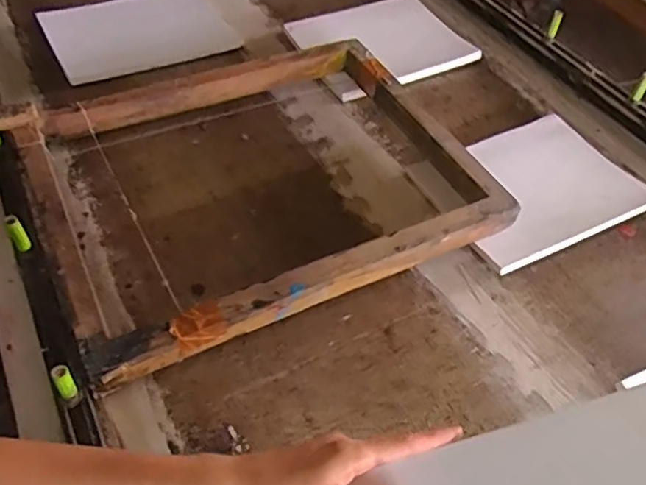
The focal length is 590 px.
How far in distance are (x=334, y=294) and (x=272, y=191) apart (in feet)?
0.615

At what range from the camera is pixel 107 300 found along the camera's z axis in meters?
0.627

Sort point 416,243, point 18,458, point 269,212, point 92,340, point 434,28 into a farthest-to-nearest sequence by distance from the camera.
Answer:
point 434,28 > point 269,212 > point 416,243 > point 92,340 > point 18,458

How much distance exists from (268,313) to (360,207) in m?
0.206

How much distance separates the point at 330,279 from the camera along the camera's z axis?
609mm

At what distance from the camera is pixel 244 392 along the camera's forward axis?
22.45 inches

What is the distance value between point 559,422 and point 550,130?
57.5 cm

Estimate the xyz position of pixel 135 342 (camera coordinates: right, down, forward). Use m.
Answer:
(-0.174, 0.093, 0.546)

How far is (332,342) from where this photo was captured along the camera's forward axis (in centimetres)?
61.1

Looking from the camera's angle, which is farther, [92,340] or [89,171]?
[89,171]

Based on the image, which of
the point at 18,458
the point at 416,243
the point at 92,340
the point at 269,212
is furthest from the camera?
the point at 269,212

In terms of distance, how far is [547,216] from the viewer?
2.413ft

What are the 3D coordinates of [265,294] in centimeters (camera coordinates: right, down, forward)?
(-5.7, 5.2, 58.3)

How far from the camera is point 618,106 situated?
90.6cm

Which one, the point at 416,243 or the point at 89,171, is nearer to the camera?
the point at 416,243

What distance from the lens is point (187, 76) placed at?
0.829 meters

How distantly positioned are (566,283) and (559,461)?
1.135 feet

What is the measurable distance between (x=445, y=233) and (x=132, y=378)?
360 millimetres

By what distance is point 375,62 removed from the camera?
0.865m

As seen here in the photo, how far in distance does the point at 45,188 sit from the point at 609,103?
81.7cm

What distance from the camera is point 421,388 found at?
1.914 ft

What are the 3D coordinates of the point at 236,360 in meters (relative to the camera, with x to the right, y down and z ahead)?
(-0.087, 0.119, 0.592)
